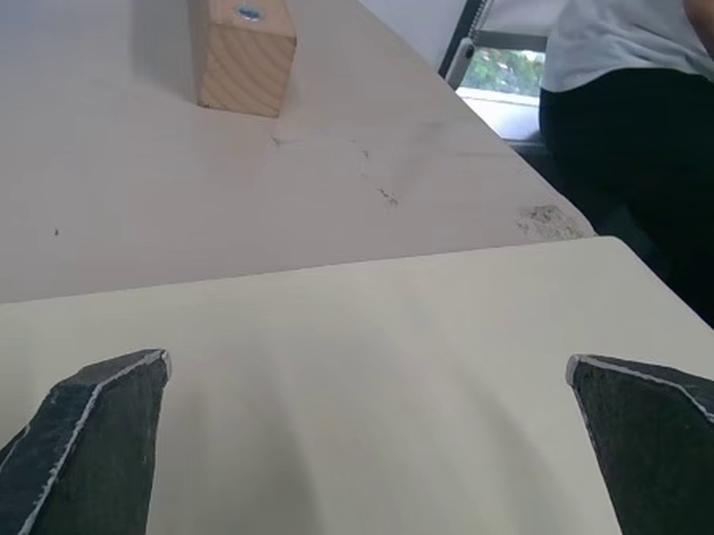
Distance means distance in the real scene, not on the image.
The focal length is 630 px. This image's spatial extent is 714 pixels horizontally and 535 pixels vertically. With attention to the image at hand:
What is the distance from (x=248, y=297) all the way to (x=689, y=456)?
0.113 metres

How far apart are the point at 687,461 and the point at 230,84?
20.5 centimetres

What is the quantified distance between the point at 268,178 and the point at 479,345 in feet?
0.307

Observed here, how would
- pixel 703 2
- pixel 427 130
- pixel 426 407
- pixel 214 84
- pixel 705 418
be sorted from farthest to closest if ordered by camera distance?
pixel 703 2
pixel 427 130
pixel 214 84
pixel 426 407
pixel 705 418

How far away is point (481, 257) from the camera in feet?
0.735

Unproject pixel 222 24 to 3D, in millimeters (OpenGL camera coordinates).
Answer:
(-49, 88, -228)

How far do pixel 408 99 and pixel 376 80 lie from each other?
1.9 centimetres

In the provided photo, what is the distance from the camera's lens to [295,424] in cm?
13.7

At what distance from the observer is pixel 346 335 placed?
16.4 centimetres

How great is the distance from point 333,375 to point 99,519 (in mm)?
88

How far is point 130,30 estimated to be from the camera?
27.2cm

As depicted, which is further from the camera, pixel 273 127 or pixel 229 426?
pixel 273 127

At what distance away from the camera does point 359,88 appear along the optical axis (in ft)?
1.001

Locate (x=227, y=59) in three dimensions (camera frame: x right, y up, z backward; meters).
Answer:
(-0.048, 0.076, -0.232)

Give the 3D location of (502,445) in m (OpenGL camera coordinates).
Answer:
(0.035, -0.043, -0.152)

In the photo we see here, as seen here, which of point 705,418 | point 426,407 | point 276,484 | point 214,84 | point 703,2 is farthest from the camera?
point 703,2

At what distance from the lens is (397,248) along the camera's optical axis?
0.695 ft

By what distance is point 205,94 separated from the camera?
23.5cm

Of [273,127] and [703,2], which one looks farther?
[703,2]

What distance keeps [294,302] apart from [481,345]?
0.055 m

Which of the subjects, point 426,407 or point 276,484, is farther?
point 426,407

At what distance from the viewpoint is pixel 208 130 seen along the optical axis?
0.761 feet

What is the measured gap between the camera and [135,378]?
8.3 cm
